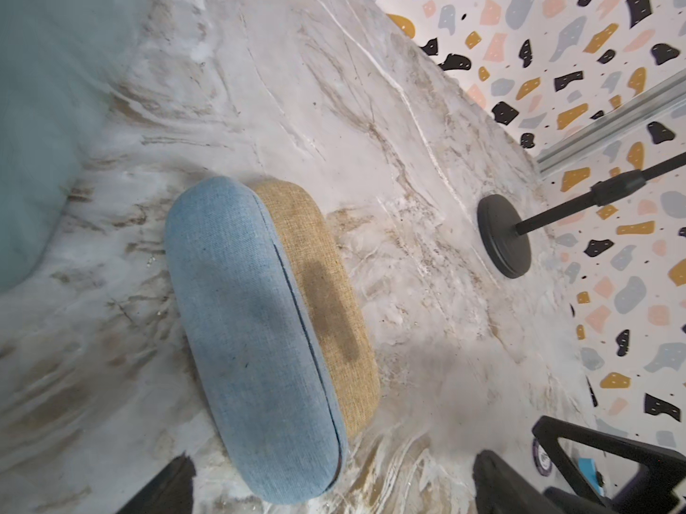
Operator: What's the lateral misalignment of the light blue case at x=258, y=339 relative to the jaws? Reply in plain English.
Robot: The side offset from the fingertips to the light blue case at x=258, y=339 works out to 0.035 metres left.
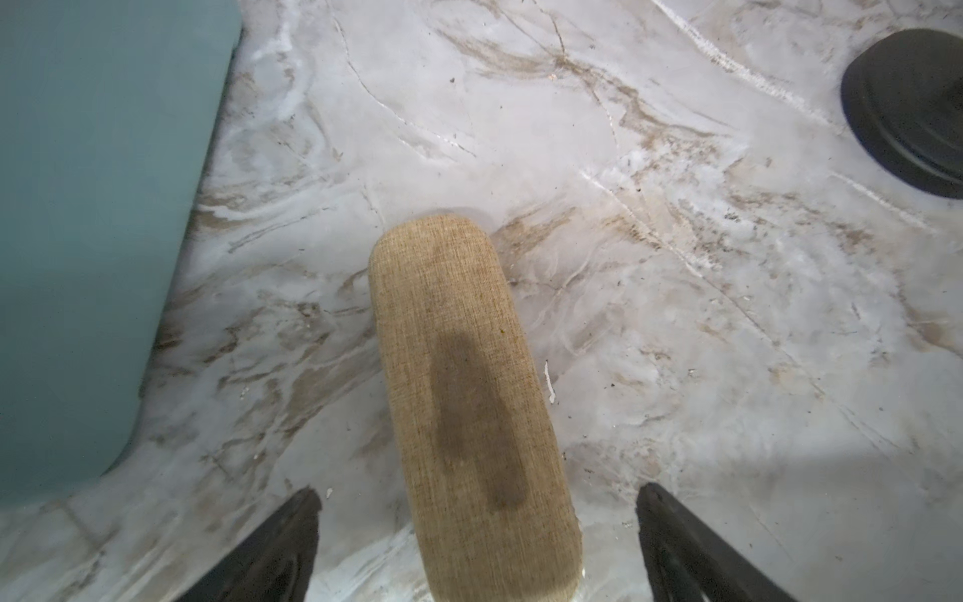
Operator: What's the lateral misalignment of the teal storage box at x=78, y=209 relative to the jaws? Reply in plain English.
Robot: The side offset from the fingertips to the teal storage box at x=78, y=209 works out to 0.140 metres left.
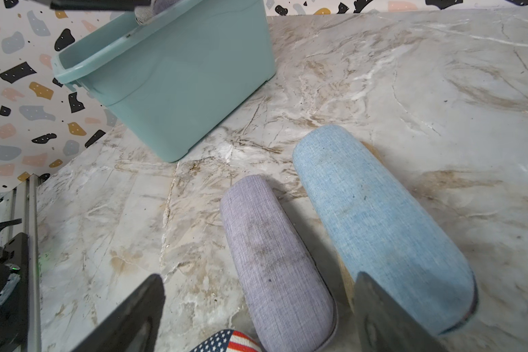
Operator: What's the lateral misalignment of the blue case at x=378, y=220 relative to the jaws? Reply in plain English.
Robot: The side offset from the fingertips to the blue case at x=378, y=220 works out to 0.076 metres right.
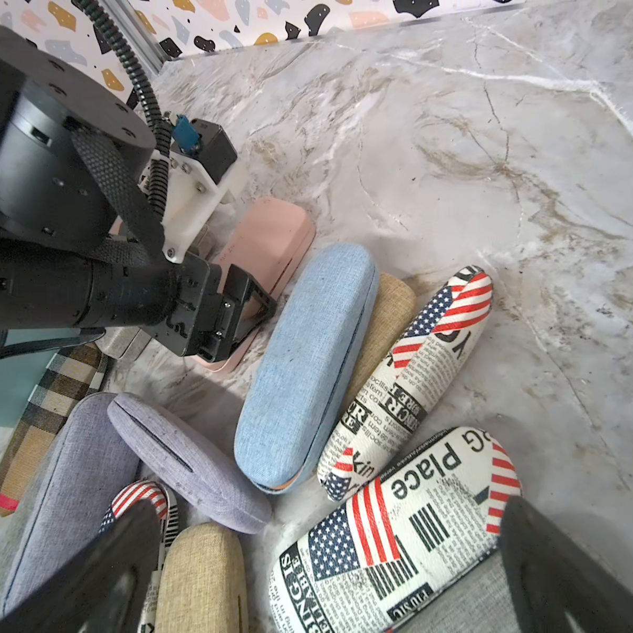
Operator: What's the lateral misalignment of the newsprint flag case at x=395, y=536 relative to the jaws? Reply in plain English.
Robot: The side offset from the fingertips to the newsprint flag case at x=395, y=536 works out to 0.036 metres right.
